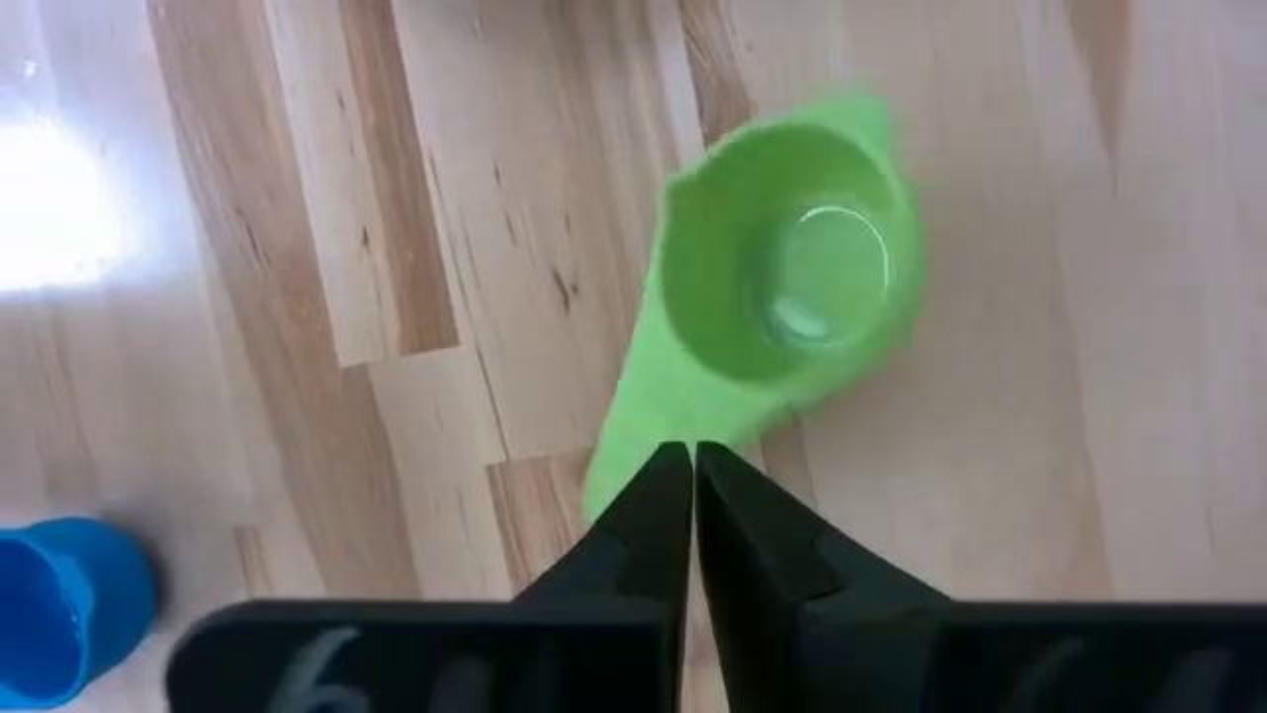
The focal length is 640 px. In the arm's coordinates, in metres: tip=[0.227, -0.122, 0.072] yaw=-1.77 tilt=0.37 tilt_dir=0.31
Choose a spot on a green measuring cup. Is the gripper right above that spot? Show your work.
Green measuring cup: at (784, 278)
Where the gripper would land: (725, 417)
Error right in the image ≈ 0.016 m
Error up in the image ≈ 0.040 m
Image right, in the arm's axes = (cos(yaw), sin(yaw)) = (cos(-1.77), sin(-1.77)) = (-0.198, -0.980)
Image up, in the arm's axes = (-sin(yaw), cos(yaw)) = (0.980, -0.198)
Move = error right · image right + error up · image up = 0.016 · (-0.198, -0.980) + 0.040 · (0.980, -0.198) = (0.036, -0.024) m
Target = tip + move = (0.227, -0.122) + (0.036, -0.024) = (0.263, -0.146) m
Distance to move = √(0.036² + (-0.024)²) = 0.043 m
Lined up (within 0.02 m)? 0.043 ≥ 0.02, so no
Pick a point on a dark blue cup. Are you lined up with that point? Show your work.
Dark blue cup: at (76, 575)
Where the gripper would land: (725, 417)
Error right in the image ≈ -0.202 m
Error up in the image ≈ -0.051 m
Image right, in the arm's axes = (cos(yaw), sin(yaw)) = (cos(-1.77), sin(-1.77)) = (-0.198, -0.980)
Image up, in the arm's axes = (-sin(yaw), cos(yaw)) = (0.980, -0.198)
Move = error right · image right + error up · image up = -0.202 · (-0.198, -0.980) + (-0.051) · (0.980, -0.198) = (-0.010, 0.208) m
Target = tip + move = (0.227, -0.122) + (-0.010, 0.208) = (0.217, 0.086) m
Distance to move = √((-0.010)² + 0.208²) = 0.208 m
Lined up (within 0.02 m)? 0.208 ≥ 0.02, so no
